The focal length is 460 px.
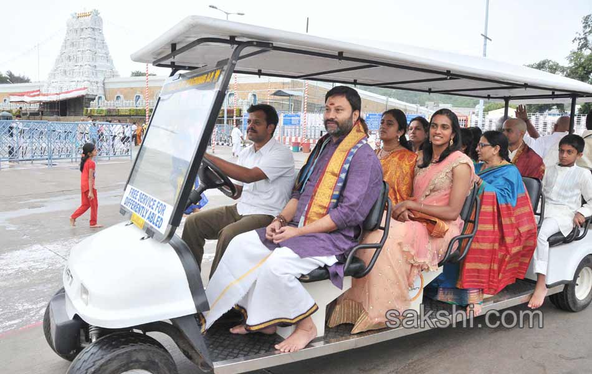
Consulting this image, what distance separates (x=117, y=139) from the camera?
18.2 metres

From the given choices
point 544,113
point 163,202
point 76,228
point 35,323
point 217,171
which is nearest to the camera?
point 163,202

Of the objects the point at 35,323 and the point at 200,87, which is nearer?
the point at 200,87

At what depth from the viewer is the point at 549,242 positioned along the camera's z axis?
386 cm

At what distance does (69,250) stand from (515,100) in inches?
238

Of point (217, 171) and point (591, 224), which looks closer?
point (217, 171)

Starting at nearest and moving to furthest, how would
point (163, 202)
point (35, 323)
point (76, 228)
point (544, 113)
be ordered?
1. point (163, 202)
2. point (35, 323)
3. point (76, 228)
4. point (544, 113)

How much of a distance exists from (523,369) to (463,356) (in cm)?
40

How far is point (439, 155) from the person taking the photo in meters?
3.51

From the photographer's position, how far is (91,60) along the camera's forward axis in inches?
2339

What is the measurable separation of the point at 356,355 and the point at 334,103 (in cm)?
183

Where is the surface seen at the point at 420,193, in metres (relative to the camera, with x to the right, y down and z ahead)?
(0.96, 0.05, 3.55)

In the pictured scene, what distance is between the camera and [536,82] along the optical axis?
148 inches

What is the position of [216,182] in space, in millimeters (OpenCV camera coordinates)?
(-501, -26, 2902)

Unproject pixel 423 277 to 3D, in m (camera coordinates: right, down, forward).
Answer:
(0.89, 0.63, 3.20)

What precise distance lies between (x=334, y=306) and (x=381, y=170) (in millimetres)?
923

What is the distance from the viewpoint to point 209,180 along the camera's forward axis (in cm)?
289

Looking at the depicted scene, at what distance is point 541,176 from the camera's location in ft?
15.6

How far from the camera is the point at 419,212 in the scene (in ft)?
10.8

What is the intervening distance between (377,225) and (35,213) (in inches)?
283

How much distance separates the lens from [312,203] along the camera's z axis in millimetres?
2967

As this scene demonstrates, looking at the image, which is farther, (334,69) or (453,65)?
(334,69)

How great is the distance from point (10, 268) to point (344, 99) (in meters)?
4.43
